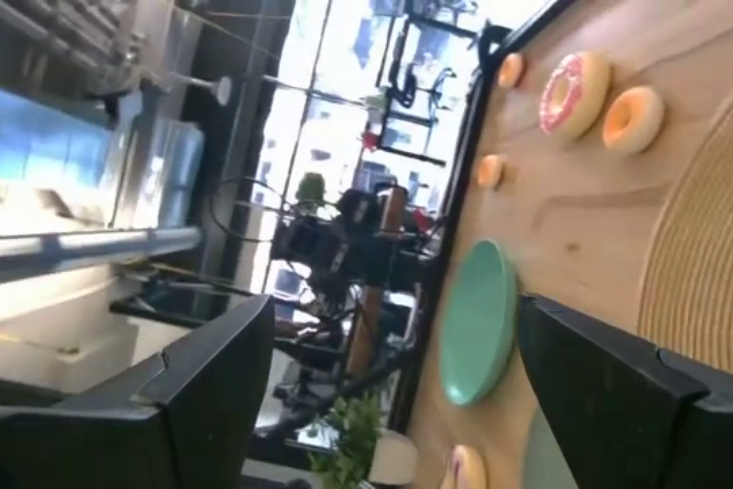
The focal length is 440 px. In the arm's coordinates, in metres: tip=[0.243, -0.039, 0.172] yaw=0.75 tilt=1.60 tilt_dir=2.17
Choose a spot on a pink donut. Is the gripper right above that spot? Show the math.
Pink donut: pixel (566, 93)
Going straight down, the gripper lands: right of the picture
Gap right in the picture ≈ 0.131 m, ignoring height (the point only appears left of the landing spot because of the viewpoint)
Gap up in the picture ≈ 0.336 m
Picture right, in the arm's axes = (cos(yaw), sin(yaw)) = (cos(0.75), sin(0.75)) = (0.732, 0.682)
Picture up, in the arm's axes = (-sin(yaw), cos(yaw)) = (-0.682, 0.732)
Move = gap right × picture right + gap up × picture up = 0.131 × (0.732, 0.682) + 0.336 × (-0.682, 0.732) = (-0.133, 0.335) m
New position = tip + move = (0.243, -0.039) + (-0.133, 0.335) = (0.110, 0.296) m
Distance to move = √((-0.133)² + 0.335²) = 0.360 m
Lined up (within 0.02 m)? 0.360 ≥ 0.02, so no
